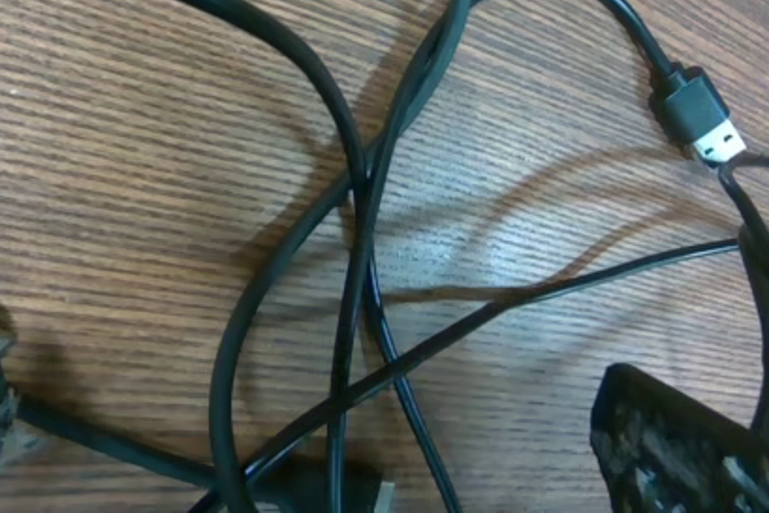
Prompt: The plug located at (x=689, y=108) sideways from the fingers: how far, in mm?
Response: Right by 105 mm

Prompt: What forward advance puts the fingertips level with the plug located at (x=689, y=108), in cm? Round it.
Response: 9 cm

